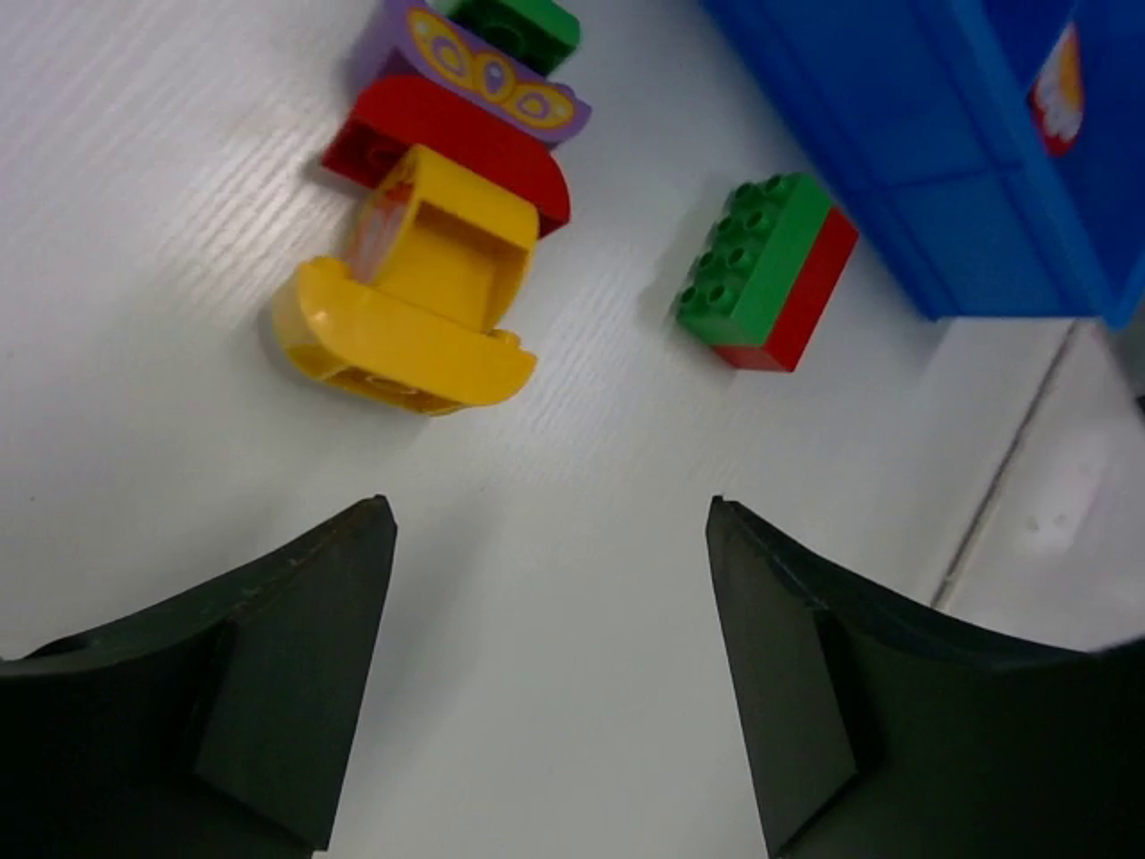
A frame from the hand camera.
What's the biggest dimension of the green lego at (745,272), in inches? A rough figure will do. About 3 in
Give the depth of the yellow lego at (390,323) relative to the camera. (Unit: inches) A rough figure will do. About 7 in
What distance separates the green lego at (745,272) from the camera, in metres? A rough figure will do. About 0.25 m
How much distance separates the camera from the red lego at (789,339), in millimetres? About 260 mm
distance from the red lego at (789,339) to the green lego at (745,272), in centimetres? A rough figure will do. About 3 cm
